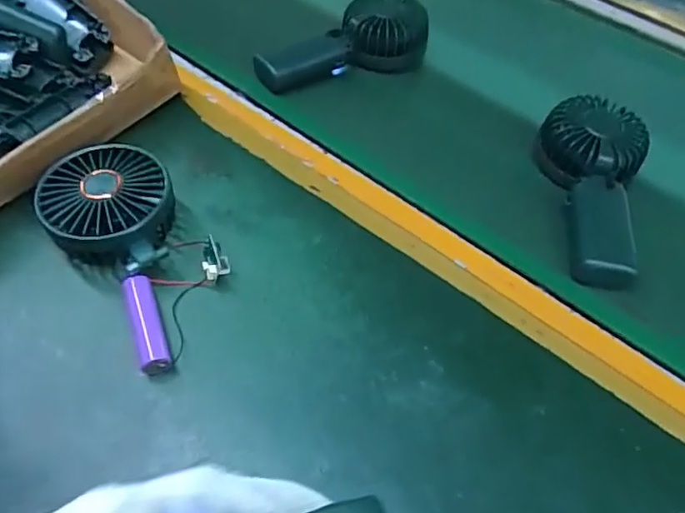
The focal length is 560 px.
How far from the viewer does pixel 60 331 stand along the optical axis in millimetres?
370

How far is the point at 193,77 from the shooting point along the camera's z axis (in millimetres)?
525

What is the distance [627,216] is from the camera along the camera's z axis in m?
0.434

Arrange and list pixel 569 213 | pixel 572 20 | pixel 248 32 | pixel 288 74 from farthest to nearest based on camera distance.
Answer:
pixel 248 32, pixel 572 20, pixel 288 74, pixel 569 213

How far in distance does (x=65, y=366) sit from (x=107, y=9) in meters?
0.318

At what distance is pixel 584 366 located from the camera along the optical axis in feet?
1.214

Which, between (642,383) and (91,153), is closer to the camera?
(642,383)

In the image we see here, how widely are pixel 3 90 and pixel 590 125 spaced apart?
0.479m

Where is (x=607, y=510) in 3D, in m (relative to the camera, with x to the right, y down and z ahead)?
(0.150, 0.144, 0.319)

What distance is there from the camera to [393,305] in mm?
388

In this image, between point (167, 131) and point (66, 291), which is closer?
point (66, 291)

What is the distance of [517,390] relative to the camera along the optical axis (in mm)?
358

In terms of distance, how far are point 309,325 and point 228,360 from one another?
0.057m

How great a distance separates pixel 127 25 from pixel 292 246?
259 millimetres

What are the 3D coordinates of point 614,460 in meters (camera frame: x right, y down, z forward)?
(0.163, 0.123, 0.337)

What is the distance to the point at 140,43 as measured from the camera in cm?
50.4

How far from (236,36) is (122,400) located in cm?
64.9

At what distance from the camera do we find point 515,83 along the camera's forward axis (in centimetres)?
63.8

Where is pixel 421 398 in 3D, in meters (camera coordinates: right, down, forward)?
(0.050, 0.090, 0.354)

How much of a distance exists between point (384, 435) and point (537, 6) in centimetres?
57.0

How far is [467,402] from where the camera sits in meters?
0.355

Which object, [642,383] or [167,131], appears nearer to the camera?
[642,383]

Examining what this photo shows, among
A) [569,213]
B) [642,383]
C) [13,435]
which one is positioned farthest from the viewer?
[569,213]
